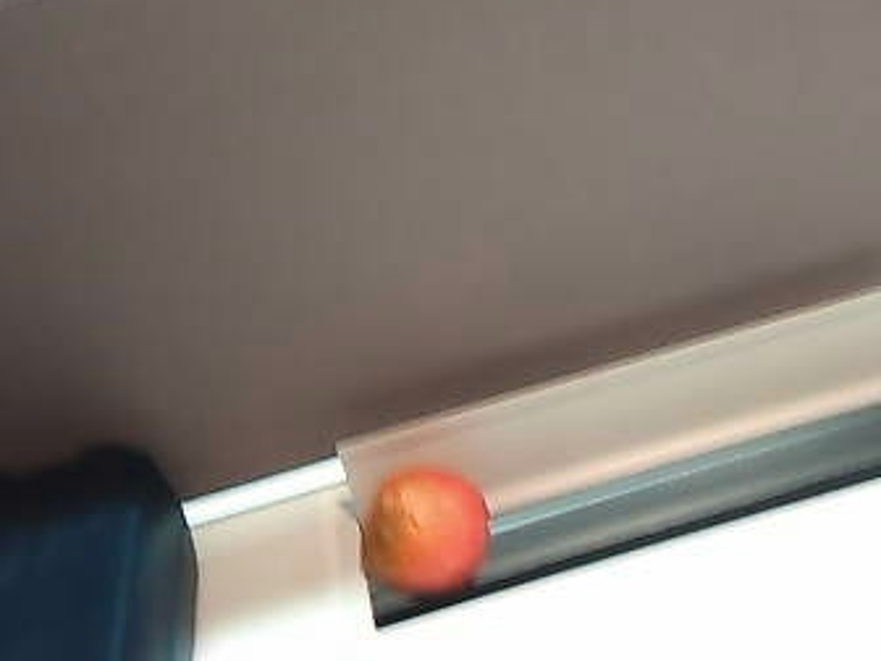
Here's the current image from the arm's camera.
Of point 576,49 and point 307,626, point 307,626 is lower.
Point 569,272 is 11 cm above the tabletop.
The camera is 44 cm above the tabletop.
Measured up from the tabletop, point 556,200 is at 16 cm.
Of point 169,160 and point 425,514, point 425,514 is lower.
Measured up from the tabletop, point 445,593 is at 0 cm.
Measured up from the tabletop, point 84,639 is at 9 cm.
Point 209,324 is 14 cm above the tabletop.
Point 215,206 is 21 cm above the tabletop.
